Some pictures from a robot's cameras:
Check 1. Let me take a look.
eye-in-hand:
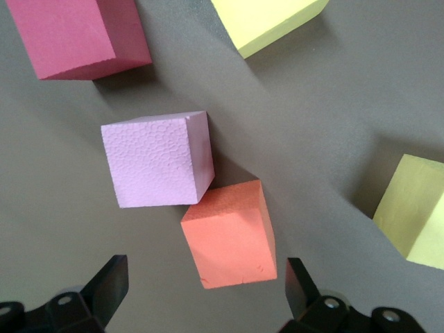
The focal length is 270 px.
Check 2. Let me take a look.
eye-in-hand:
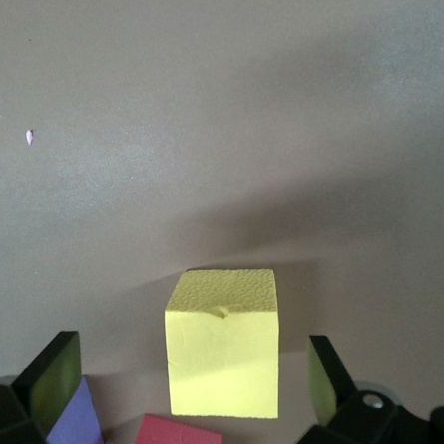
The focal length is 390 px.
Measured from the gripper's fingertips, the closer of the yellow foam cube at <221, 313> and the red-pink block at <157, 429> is the yellow foam cube.
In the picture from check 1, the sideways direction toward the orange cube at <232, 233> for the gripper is right.
